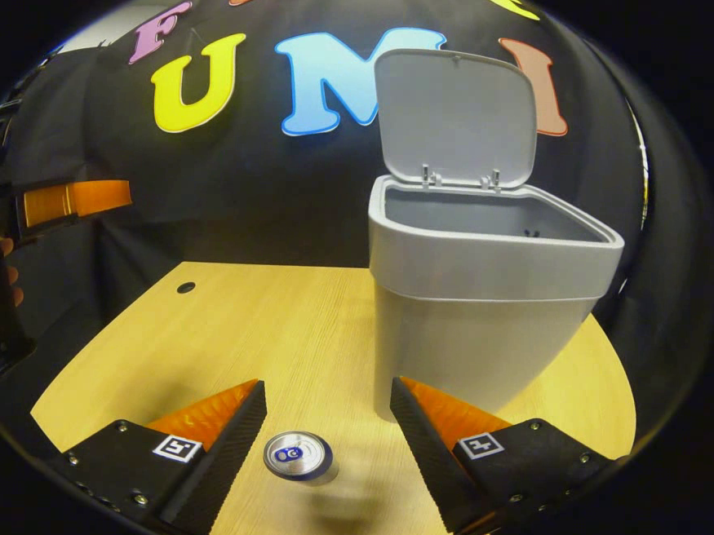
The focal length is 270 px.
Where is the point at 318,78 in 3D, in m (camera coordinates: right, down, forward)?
(-0.057, -0.411, 0.368)

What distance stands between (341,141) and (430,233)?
401mm

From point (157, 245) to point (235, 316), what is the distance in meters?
0.39

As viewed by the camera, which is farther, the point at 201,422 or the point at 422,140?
the point at 422,140

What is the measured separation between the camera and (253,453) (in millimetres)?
233

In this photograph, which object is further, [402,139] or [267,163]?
[267,163]

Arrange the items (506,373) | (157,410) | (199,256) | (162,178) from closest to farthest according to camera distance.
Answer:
(506,373) < (157,410) < (162,178) < (199,256)

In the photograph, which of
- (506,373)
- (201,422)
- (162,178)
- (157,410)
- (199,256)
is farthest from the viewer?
(199,256)

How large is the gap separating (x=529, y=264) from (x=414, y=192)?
193 mm

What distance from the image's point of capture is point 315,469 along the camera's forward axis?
144 millimetres

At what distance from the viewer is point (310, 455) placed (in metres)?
0.16

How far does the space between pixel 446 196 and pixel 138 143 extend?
75.5cm

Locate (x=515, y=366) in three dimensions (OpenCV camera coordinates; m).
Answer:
(0.155, 0.104, 0.199)

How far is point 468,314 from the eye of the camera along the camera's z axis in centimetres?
17.0

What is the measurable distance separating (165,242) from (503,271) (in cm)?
79.7

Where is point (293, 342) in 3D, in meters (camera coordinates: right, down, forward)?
(-0.109, 0.150, 0.428)

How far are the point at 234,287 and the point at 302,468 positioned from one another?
525mm

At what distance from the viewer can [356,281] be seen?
58.9 centimetres

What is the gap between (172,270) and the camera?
25.89 inches

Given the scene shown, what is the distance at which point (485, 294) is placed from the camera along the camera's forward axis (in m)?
0.16

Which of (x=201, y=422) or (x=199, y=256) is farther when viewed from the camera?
(x=199, y=256)

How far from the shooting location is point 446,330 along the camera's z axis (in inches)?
7.19

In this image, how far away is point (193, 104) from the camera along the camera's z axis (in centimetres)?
39.5
